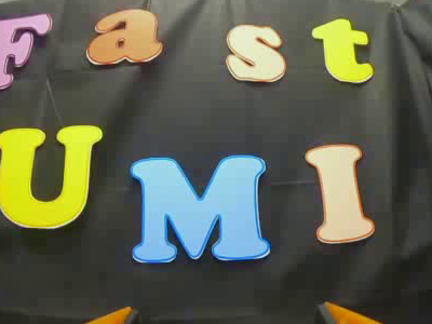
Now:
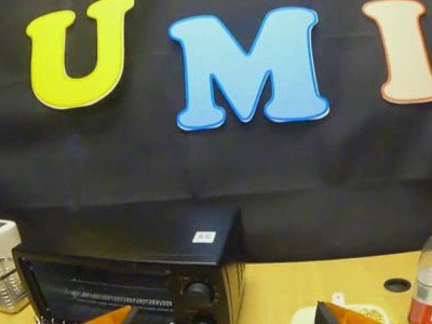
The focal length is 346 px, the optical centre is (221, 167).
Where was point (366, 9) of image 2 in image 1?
[309, 156]
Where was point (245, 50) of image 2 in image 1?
[198, 194]
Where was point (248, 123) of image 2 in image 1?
[197, 260]
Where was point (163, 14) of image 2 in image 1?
[127, 150]
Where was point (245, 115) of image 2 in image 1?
[195, 253]
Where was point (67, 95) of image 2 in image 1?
[31, 215]
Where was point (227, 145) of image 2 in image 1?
[177, 277]
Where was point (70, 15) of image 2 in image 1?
[40, 135]
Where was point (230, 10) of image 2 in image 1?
[188, 151]
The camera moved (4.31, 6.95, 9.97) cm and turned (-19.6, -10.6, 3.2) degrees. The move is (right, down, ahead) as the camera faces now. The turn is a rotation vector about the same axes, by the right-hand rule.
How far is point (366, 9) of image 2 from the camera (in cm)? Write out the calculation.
Match in image 1: (309, 156)
Lens distortion: too large to triangulate
Depth ≈ 66.8 cm
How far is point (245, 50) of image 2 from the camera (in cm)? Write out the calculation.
Match in image 1: (198, 194)
Lens distortion: too large to triangulate
Depth ≈ 71.9 cm
